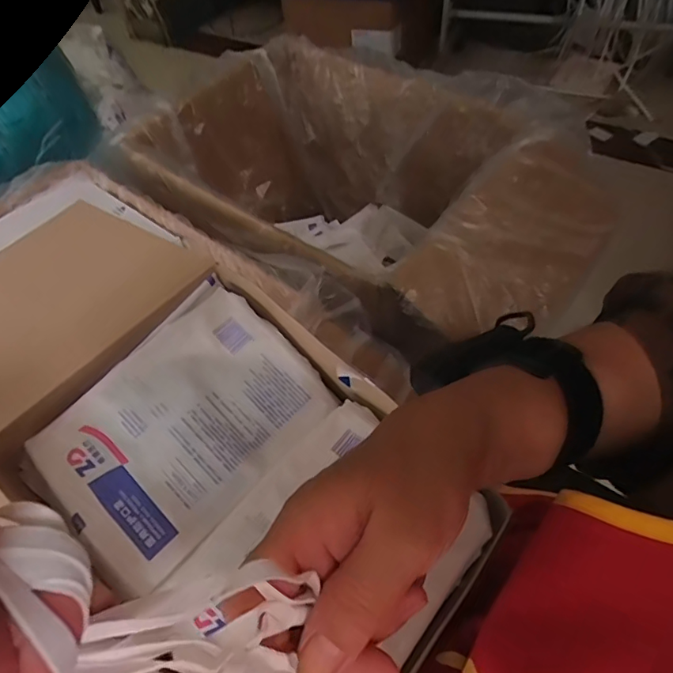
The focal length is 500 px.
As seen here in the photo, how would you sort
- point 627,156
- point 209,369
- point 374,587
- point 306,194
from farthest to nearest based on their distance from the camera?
point 627,156, point 306,194, point 209,369, point 374,587

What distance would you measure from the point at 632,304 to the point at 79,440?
1.137 ft

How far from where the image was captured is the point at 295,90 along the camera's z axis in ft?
3.633

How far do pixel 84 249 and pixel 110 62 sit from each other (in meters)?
1.602

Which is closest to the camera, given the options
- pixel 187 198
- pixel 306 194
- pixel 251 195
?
pixel 187 198

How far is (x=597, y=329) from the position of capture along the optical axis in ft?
0.891

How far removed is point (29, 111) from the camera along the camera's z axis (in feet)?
3.904

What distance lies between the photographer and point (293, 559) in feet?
0.608

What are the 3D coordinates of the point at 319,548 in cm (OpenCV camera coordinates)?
(-0.6, 8.0, 18.6)

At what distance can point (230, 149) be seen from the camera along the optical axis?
102.1cm

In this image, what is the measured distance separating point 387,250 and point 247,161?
0.372m

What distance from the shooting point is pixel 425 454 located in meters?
0.205

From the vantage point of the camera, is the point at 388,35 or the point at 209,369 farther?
the point at 388,35

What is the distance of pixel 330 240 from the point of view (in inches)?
46.98

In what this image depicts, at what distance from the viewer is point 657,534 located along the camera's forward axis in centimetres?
20.0

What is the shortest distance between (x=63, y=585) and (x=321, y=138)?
44.53 inches

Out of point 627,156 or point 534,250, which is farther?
point 627,156

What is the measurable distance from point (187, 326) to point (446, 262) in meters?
0.388

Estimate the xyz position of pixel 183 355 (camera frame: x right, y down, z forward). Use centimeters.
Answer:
(-10.8, 1.3, 35.0)

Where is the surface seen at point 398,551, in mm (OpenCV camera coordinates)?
(23, 79, 182)

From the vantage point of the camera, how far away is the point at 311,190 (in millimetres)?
1267

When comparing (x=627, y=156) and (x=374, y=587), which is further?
(x=627, y=156)

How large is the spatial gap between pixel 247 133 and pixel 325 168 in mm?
218
